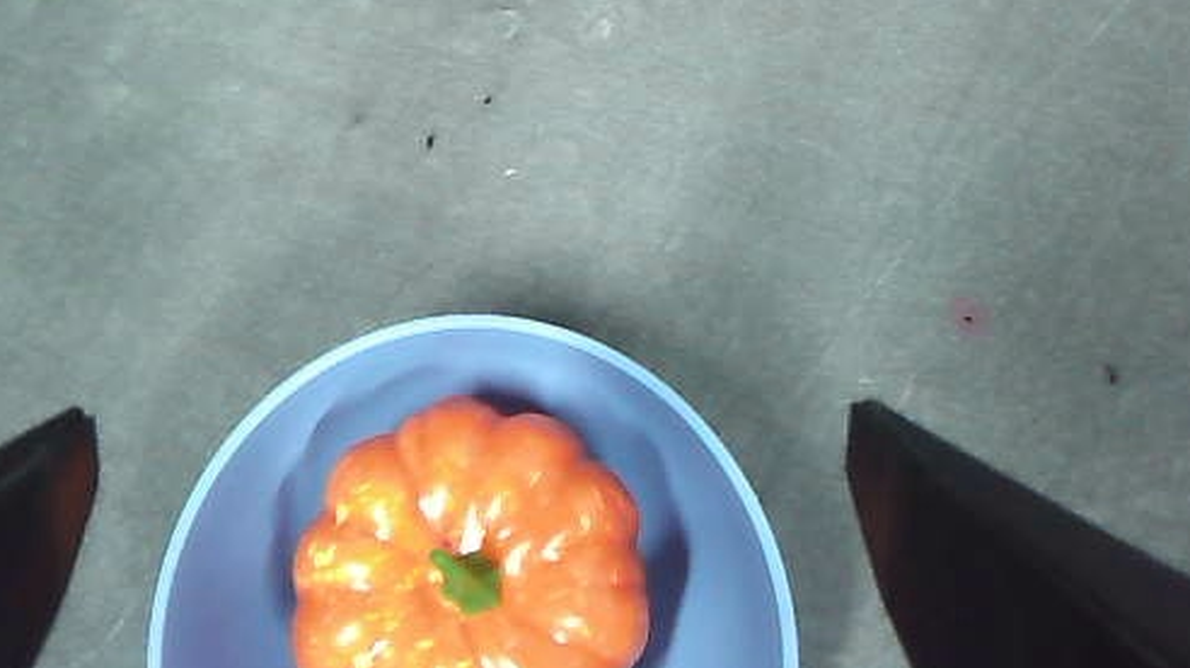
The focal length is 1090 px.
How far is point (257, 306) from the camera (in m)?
0.314
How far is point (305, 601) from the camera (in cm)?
23.7
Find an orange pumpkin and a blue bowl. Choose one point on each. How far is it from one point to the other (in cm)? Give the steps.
Orange pumpkin: pixel (470, 582), depth ~ 22.3 cm
Blue bowl: pixel (247, 499), depth ~ 25.6 cm
Offset across the image ~ 5.3 cm
Depth offset = 25.6 - 22.3 = 3.3 cm
Distance = sqrt(offset across the image**2 + depth offset**2) = sqrt(5.3**2 + 3.3**2) = 6.2 cm
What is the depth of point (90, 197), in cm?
33.1
